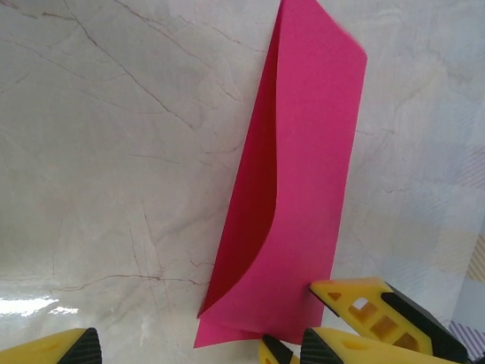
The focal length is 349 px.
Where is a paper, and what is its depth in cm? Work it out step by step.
Location: (304, 177)
Edge pixels: (254, 338), (337, 23)
Size in the image = sqrt((337 - 254)^2 + (338 - 23)^2) = 326 px
Actual size ≈ 19.0 cm
Depth = focal length * actual size / size in the image = 349 * 19.0 / 326 = 20.3 cm
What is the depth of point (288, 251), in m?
0.195
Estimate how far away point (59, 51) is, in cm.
10.8
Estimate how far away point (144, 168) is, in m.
0.138
